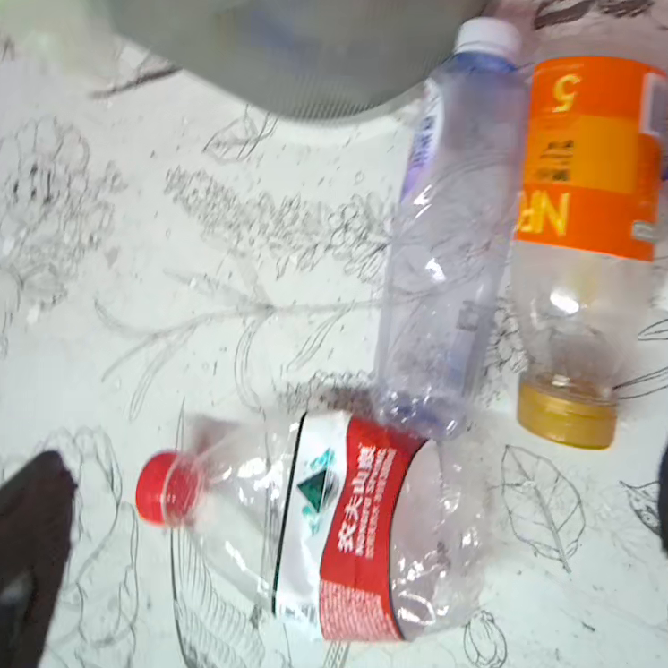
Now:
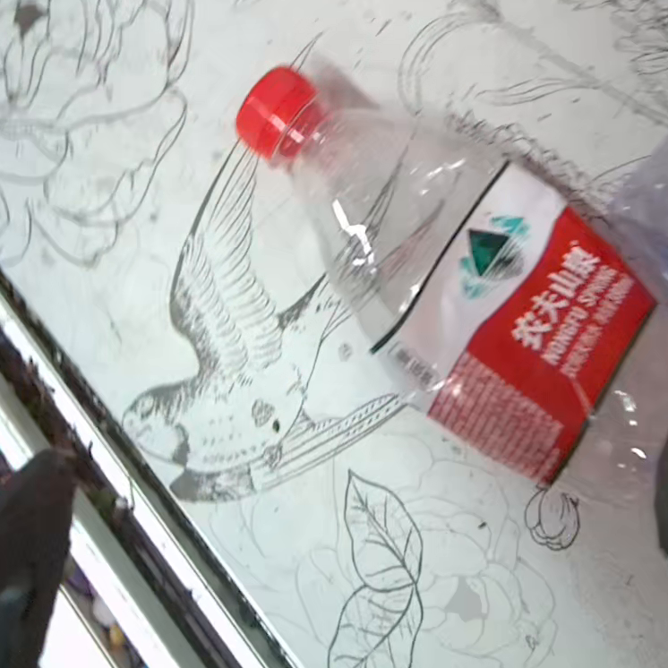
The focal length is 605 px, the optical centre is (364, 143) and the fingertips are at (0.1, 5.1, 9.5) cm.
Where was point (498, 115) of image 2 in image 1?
[305, 373]
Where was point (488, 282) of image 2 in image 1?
[324, 514]
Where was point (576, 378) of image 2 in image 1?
[373, 555]
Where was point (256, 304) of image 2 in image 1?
[233, 621]
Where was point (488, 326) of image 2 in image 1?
[327, 550]
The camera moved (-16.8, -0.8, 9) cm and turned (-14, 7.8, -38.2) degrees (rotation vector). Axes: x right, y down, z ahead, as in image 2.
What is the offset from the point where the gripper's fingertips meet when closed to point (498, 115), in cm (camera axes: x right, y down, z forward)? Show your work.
In image 1: (305, 373)
Lens distortion: small
Corrected for the turn = (305, 373) rotated by (14, -7.8, 38.2) degrees = (148, 121)
Disparity in x = 148 - 498 = -350 px
Pixels from centre = 148 - 364 = -216 px
Depth = (focal length * move right - pixels from centre * move ahead) / disparity = (605 * (-16.8) - (-216) * 9) / (-350) = (-10164 - (-1944)) / (-350) = -8220 / (-350) = 23.5 cm
Right of the camera = (x - centre x) * depth / focal length = (498 - 364) * 23.5 / 605 = 5.2 cm
Down from the camera = (y - centre y) * depth / focal length = (115 - 143) * 23.5 / 605 = -1.1 cm
Offset = (right, down, depth) - fingertips = (5.2, -1.1, 23.5) - (0.1, 5.1, 9.5) = (5.1, -6.2, 14.0) cm
Between the fingers? no
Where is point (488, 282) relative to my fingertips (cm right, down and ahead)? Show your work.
In image 1: (324, 514)
Lens distortion: small
Corrected for the turn = (324, 514) rotated by (14, -7.8, 38.2) degrees = (89, 234)
Disparity in x = 89 - 488 = -399 px
Pixels from centre = 89 - 364 = -275 px
Depth = (focal length * move right - pixels from centre * move ahead) / disparity = (605 * (-16.8) - (-275) * 9) / (-399) = (-10164 - (-2475)) / (-399) = -7689 / (-399) = 19.3 cm
Right of the camera ~ 4.0 cm
Down from the camera ~ 4.1 cm
Offset = (right, down, depth) - fingertips = (4.0, 4.1, 19.3) - (0.1, 5.1, 9.5) = (3.9, -1.0, 9.8) cm
Between the fingers? no
